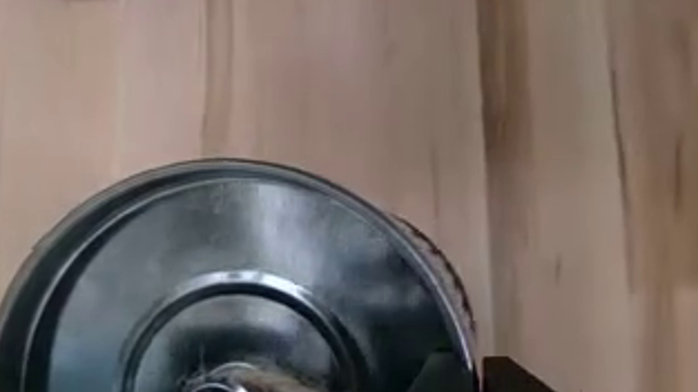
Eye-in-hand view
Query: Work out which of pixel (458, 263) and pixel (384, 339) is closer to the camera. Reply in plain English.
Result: The nearer one is pixel (384, 339).
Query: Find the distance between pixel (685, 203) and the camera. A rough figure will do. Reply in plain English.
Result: Pixel (685, 203) sits about 0.23 meters away.
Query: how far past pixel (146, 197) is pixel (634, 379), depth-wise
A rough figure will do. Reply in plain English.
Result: Estimated 0.10 meters.
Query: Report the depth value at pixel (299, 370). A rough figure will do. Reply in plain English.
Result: Somewhere near 0.11 meters.
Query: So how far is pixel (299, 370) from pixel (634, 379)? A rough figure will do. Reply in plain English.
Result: That's roughly 0.15 meters.
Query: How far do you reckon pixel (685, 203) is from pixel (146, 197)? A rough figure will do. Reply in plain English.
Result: My estimate is 0.18 meters.
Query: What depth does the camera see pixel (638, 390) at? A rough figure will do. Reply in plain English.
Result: The camera is 0.22 meters from pixel (638, 390).
